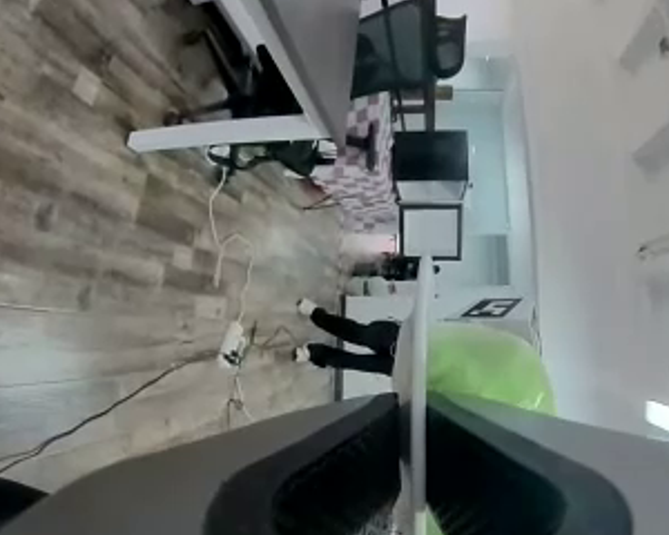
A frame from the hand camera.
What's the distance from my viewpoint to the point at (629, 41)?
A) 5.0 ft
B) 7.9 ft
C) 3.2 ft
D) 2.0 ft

B

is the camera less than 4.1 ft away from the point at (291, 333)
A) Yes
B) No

B

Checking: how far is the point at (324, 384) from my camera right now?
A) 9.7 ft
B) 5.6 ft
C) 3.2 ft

A

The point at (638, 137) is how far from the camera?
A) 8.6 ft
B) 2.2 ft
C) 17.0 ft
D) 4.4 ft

A

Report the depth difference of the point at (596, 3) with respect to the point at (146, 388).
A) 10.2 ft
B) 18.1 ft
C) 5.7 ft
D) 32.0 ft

C

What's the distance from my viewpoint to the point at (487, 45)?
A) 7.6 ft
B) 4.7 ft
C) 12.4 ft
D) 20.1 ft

C

